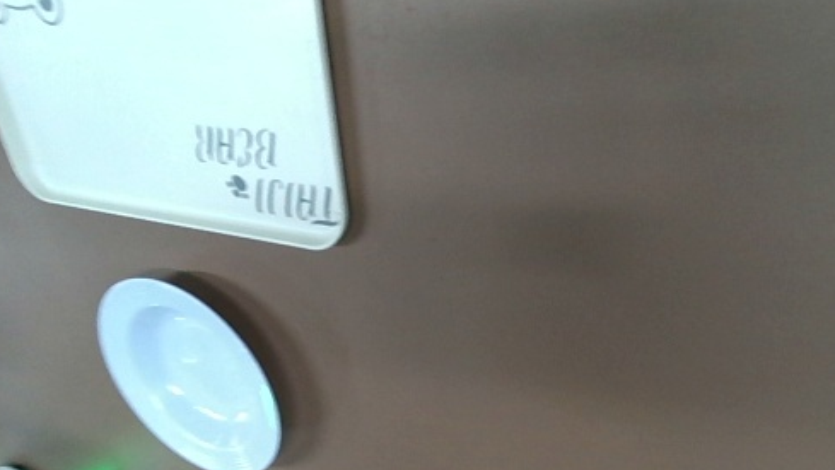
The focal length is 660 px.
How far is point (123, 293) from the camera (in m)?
0.601
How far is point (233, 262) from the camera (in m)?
0.568
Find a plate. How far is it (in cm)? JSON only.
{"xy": [193, 383], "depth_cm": 66.7}
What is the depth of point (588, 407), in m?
0.471
